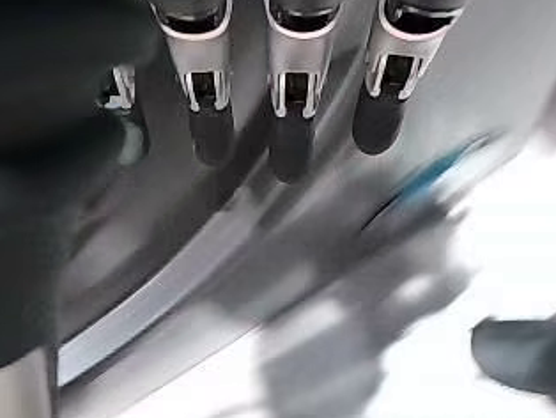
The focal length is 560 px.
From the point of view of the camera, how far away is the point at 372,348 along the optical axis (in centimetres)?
50.2

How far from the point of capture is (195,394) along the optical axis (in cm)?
52.9

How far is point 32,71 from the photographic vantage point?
54 millimetres

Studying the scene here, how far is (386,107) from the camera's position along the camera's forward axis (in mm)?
170

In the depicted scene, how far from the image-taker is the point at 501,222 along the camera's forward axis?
50.7 cm

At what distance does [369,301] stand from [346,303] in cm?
2.1

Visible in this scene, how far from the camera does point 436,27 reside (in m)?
0.14

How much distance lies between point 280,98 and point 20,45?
0.395 feet

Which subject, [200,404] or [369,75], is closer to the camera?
[369,75]

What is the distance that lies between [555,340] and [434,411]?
0.11m

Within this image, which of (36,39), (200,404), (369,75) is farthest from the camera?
(200,404)

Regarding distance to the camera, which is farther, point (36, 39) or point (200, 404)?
point (200, 404)

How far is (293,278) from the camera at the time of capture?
46.3 cm

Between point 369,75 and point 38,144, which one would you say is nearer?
point 38,144

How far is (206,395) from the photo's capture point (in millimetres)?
526

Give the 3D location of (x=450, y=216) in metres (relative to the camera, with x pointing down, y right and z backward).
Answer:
(0.009, 0.151, -0.519)

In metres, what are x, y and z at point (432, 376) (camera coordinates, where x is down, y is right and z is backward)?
(0.145, 0.134, -0.484)

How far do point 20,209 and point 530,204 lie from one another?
1.662ft

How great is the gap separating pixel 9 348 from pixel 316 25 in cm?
10.5

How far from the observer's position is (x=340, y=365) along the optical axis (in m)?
0.50

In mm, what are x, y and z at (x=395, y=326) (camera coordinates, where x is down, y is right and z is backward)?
(106, 105, -502)

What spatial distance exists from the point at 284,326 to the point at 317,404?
0.08 metres

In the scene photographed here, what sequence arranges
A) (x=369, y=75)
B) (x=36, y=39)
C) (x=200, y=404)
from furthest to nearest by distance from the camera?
(x=200, y=404) → (x=369, y=75) → (x=36, y=39)
